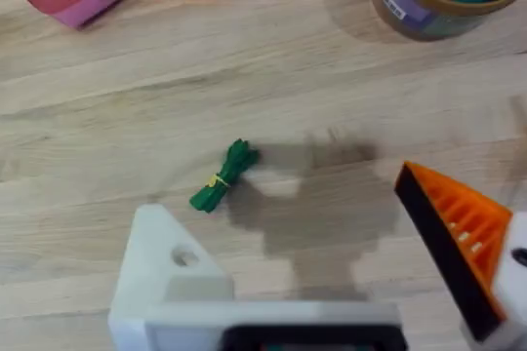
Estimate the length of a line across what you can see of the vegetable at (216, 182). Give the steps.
Actual size ≈ 10.3 cm
Edge pixels: (194, 208), (250, 145)
Apparent size = sqrt((250 - 194)^2 + (208 - 145)^2) = 84 px
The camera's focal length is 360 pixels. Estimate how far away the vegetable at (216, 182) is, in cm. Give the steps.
Depth = focal length * actual size / apparent size = 360 * 10.3 / 84 = 44.1 cm
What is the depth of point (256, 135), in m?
0.447
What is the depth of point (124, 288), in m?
0.119
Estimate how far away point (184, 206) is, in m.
0.449
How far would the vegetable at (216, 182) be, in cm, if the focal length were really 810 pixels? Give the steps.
Depth = focal length * actual size / apparent size = 810 * 10.3 / 84 = 99.3 cm
